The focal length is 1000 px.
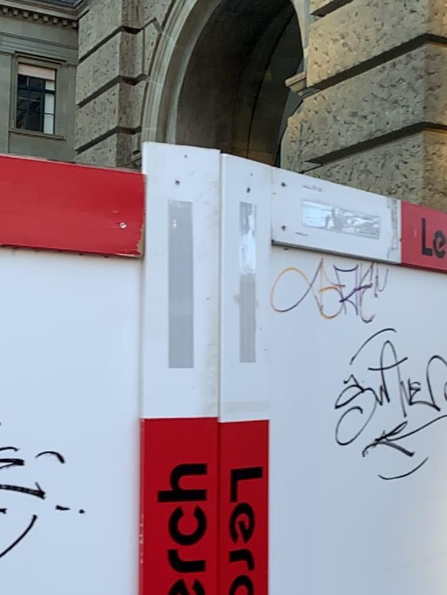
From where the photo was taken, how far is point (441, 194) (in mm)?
2678

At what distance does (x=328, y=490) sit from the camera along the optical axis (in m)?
2.08

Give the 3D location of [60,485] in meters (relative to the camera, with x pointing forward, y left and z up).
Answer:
(1.68, 0.27, -0.32)

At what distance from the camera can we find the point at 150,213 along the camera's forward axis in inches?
70.8

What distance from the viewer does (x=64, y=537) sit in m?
1.68

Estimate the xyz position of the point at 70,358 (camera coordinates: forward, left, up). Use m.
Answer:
(1.69, 0.26, -0.10)

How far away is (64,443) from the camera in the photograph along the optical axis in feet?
5.52

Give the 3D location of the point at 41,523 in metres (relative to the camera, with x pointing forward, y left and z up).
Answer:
(1.66, 0.30, -0.38)

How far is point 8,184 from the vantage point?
162 cm

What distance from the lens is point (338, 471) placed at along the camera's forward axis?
2.11 metres

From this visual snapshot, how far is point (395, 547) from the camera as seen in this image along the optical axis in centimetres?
228

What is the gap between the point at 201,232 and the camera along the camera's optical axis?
1.79 meters
